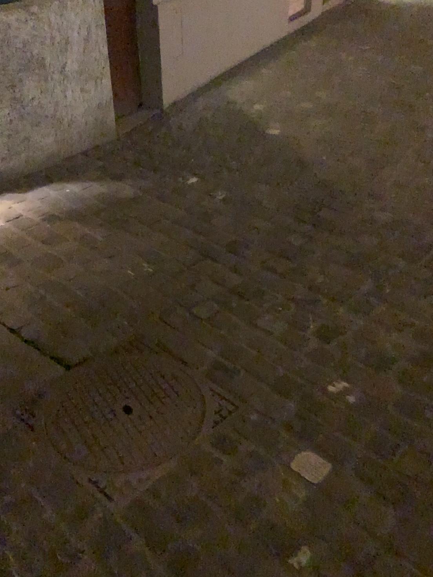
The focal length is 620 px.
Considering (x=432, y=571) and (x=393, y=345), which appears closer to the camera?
(x=432, y=571)

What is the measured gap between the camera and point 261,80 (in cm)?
481

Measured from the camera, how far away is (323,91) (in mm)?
4635

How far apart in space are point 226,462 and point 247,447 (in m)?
0.08

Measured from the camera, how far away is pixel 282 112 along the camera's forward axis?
4195 millimetres

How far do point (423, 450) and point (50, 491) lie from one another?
1.01m

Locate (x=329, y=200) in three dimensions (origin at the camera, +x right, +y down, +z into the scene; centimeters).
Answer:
(56, -43, 308)

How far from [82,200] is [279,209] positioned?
3.09 ft

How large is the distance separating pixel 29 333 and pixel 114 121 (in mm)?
1923

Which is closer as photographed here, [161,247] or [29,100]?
[161,247]

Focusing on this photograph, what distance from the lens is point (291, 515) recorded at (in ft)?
5.09

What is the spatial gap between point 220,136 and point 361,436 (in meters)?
2.43

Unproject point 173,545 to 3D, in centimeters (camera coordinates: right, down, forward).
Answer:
(-10, 61, 148)

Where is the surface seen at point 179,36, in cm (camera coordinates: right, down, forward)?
(-25, -168, 417)

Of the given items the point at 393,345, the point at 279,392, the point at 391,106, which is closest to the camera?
the point at 279,392

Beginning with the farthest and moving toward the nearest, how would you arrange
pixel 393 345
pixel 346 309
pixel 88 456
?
pixel 346 309 > pixel 393 345 > pixel 88 456

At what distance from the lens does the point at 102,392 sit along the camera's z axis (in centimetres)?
191

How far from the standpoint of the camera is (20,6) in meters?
2.90

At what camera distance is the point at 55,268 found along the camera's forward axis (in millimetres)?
2478

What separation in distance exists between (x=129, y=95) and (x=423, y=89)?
8.01 ft

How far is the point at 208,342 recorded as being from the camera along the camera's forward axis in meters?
2.13

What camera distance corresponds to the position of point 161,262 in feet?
8.35

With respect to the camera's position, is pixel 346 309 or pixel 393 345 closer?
pixel 393 345
